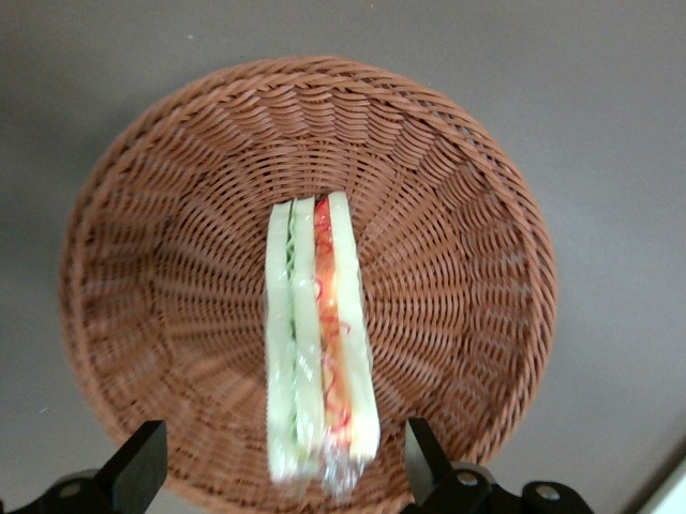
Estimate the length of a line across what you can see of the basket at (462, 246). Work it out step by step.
Physical span ≈ 28.8 cm
Edges: (60, 284), (555, 284)
Span in the image = 555 − 60 = 495 px
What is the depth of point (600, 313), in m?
0.305
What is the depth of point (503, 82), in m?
0.271
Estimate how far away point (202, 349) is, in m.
0.289
